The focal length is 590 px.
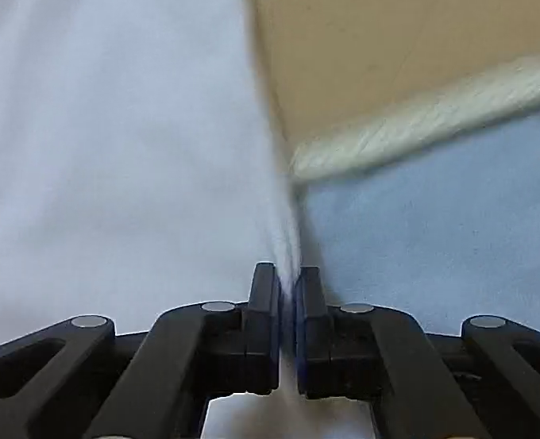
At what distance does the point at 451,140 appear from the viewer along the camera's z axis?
0.483 ft

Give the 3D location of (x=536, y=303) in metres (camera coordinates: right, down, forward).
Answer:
(0.063, 0.022, 0.132)

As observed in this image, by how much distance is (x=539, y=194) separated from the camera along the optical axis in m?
0.138

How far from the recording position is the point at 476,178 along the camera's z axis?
0.471 ft

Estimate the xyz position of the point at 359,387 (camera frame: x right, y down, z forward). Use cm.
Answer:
(1.5, 2.9, 9.8)

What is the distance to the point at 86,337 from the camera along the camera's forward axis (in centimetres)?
9.1

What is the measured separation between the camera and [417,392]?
7.5 centimetres

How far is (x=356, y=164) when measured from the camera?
15.3cm

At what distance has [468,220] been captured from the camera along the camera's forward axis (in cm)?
14.2

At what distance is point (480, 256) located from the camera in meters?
0.139

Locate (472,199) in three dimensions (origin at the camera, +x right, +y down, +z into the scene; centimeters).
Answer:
(5.0, -0.4, 14.3)

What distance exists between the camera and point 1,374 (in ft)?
0.266
